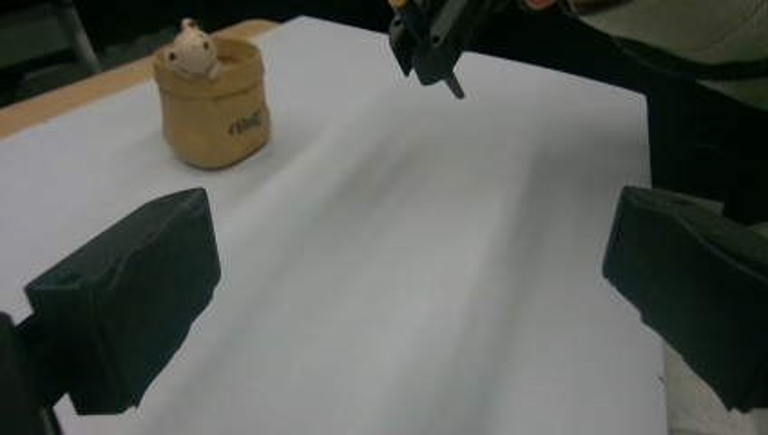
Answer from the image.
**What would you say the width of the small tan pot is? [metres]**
0.075 m

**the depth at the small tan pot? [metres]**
0.281 m

